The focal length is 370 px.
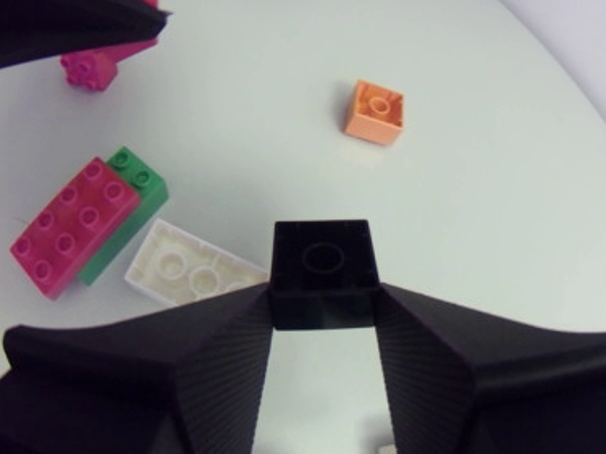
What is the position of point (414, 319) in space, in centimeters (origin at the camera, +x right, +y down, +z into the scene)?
(2.3, 2.0, 7.3)

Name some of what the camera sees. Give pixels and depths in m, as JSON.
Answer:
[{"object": "black brick", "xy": [324, 269], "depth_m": 0.120}, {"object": "white brick", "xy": [197, 265], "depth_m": 0.153}]

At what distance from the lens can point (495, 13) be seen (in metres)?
0.359

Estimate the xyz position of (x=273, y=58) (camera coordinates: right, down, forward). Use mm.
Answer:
(-22, -116, 237)

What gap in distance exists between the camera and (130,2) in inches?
3.14

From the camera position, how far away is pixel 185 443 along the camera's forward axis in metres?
0.045

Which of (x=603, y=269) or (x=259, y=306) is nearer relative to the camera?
(x=259, y=306)

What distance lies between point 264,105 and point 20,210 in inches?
6.35

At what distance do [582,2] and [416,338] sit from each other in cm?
49.4

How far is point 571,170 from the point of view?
27.0cm

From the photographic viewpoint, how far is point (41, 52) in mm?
72

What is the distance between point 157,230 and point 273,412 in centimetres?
9.7

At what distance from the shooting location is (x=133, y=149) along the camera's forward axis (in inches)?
7.44

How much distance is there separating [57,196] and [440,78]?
282mm

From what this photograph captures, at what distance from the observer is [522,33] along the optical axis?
1.177 ft

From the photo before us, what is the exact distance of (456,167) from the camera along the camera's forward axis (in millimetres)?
235

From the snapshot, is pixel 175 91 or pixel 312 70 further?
pixel 312 70

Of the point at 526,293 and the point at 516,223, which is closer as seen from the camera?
the point at 526,293
